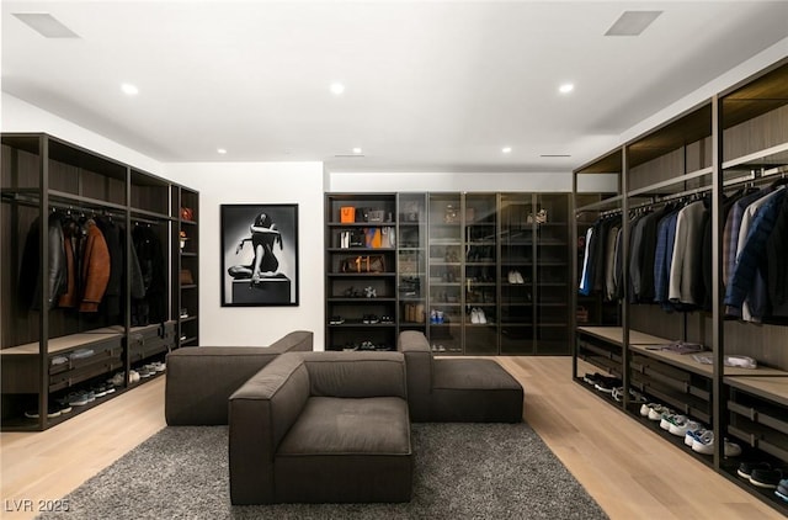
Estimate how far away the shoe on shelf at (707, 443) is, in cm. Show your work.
Edges: (690, 444), (741, 449)
Actual size: about 33.5 cm
Apparent size = sqrt((741 - 690)^2 + (449 - 444)^2) = 51 px
Focal length: about 400 px
Distance = focal length * actual size / apparent size = 400 * 33.5 / 51 = 262.7 cm
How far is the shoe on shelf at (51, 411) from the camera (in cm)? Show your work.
Edges: (24, 413), (62, 411)
Actual size: about 31.4 cm
Apparent size = sqrt((62 - 24)^2 + (413 - 411)^2) = 38 px
Distance = focal length * actual size / apparent size = 400 * 31.4 / 38 = 330.5 cm
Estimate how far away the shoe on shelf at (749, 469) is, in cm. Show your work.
Edges: (738, 466), (769, 467)
Actual size: about 18.1 cm
Apparent size = sqrt((769 - 738)^2 + (467 - 466)^2) = 31 px
Distance = focal length * actual size / apparent size = 400 * 18.1 / 31 = 233.5 cm
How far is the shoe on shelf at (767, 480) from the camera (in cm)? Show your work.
Edges: (750, 474), (785, 478)
Actual size: about 19.2 cm
Apparent size = sqrt((785 - 750)^2 + (478 - 474)^2) = 35 px
Distance = focal length * actual size / apparent size = 400 * 19.2 / 35 = 219.4 cm
